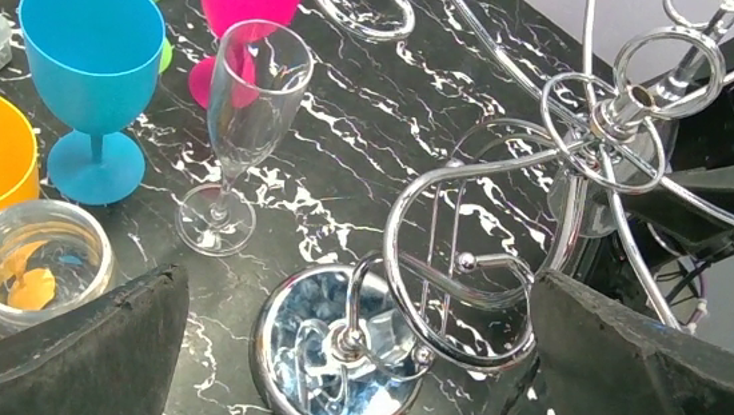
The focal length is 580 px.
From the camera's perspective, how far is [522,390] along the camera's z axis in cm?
53.0

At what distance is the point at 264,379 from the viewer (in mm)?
436

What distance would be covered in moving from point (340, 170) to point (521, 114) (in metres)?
0.270

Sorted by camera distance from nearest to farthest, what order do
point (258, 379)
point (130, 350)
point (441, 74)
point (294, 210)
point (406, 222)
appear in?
point (130, 350) → point (258, 379) → point (294, 210) → point (406, 222) → point (441, 74)

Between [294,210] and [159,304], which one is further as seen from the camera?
[294,210]

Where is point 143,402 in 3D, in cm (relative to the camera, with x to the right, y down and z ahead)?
(-4.7, 4.1, 11.9)

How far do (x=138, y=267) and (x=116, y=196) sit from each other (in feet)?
0.210

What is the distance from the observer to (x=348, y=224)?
21.36 inches

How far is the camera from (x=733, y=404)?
6.8 cm

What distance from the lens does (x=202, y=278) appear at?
46.9 cm

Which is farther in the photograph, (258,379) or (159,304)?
(258,379)

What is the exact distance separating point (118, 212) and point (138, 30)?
15.6 centimetres

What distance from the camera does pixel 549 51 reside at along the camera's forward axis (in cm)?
78.7

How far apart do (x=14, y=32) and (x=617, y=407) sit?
58.2 centimetres

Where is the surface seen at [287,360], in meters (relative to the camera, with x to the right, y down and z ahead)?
(-0.061, 0.118, 0.441)

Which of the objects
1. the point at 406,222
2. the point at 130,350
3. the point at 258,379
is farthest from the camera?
the point at 406,222

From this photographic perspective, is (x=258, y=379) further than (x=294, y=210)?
No

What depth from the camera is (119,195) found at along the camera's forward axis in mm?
473

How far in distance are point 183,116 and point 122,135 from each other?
0.196 ft

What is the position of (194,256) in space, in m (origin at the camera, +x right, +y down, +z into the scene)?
(-0.142, 0.041, 0.475)

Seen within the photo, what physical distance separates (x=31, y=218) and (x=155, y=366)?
189mm

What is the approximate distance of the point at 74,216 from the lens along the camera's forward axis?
279 mm

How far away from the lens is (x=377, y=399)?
0.452 metres
